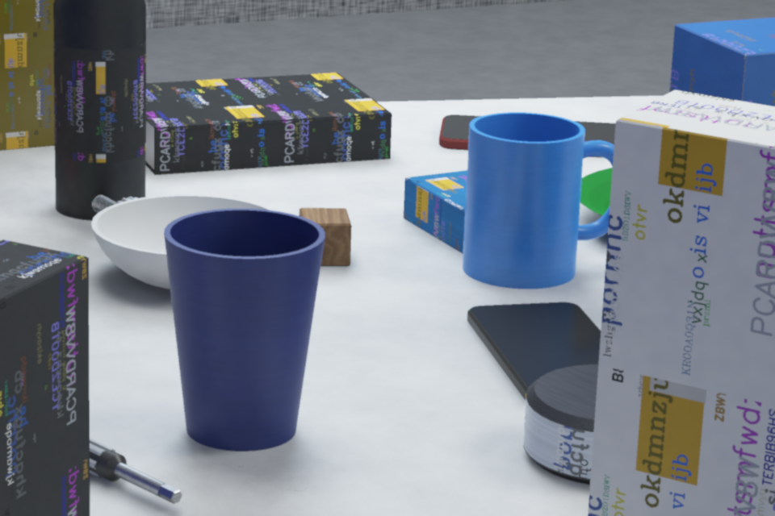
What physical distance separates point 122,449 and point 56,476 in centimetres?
24.0

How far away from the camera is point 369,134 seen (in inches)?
65.52

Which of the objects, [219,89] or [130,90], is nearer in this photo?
[130,90]

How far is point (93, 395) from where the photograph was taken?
4.038 feet

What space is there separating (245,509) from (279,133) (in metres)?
0.576

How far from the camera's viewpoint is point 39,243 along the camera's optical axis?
1.466 metres

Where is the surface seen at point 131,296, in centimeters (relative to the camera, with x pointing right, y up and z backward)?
(-15.3, -2.3, -138.0)

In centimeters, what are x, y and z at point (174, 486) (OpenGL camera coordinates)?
(-10.4, -11.2, -112.5)

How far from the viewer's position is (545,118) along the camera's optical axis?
1.450 m

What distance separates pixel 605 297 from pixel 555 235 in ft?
1.312

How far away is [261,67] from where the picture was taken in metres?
4.655

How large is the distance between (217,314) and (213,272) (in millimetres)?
23

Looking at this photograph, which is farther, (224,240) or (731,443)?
(224,240)

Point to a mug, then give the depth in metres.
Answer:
[526, 199], 1.399 metres

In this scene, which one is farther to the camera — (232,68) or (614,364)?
(232,68)

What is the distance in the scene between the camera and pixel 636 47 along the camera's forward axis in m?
4.941

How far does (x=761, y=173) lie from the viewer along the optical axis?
0.961 metres

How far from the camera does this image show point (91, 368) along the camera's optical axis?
1268mm
